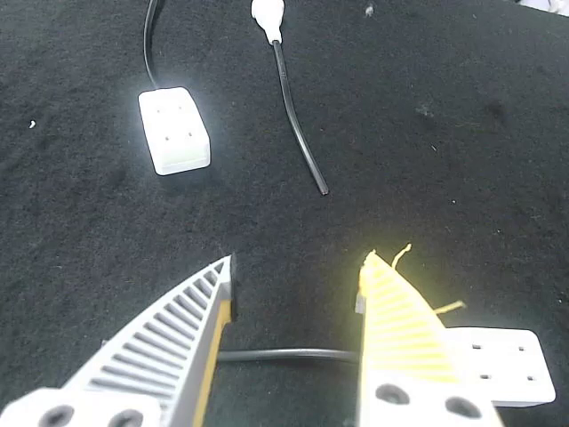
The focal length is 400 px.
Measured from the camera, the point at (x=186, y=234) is 20 centimetres away.
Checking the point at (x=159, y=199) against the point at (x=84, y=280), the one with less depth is the point at (x=84, y=280).
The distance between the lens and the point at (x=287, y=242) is 21 centimetres.
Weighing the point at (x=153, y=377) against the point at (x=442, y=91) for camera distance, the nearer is the point at (x=153, y=377).
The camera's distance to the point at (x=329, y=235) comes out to 22 centimetres.
